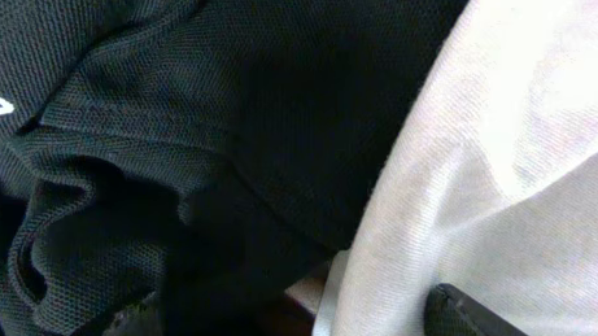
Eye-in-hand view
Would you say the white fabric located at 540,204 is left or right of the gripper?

The answer is right.

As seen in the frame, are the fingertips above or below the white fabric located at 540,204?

In the frame, the fingertips are below the white fabric located at 540,204.

